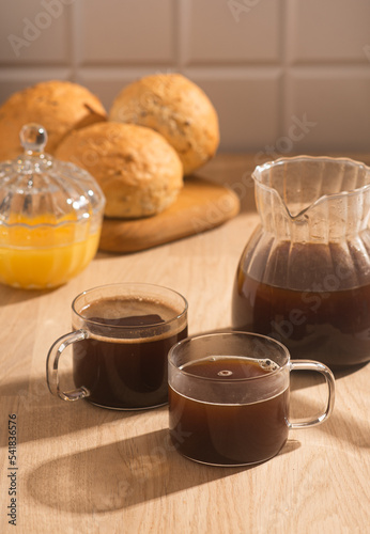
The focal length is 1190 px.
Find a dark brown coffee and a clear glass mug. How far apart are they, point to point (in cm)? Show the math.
Dark brown coffee: pixel (229, 419), depth ≈ 77.0 cm
Clear glass mug: pixel (234, 396), depth ≈ 76.8 cm
Offset in the image plane ≈ 1.5 cm
Depth offset = 77.0 - 76.8 = 0.2 cm
Straight-line distance = √(offset in the image plane² + depth offset²) = √(1.5² + 0.2²) = 1.5 cm
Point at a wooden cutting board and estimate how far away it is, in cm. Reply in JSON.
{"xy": [173, 219], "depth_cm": 123.2}
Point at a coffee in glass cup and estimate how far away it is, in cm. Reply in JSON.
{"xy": [121, 345], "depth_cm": 83.5}
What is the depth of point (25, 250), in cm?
106.4
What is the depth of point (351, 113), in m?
1.544
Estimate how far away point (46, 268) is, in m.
1.075
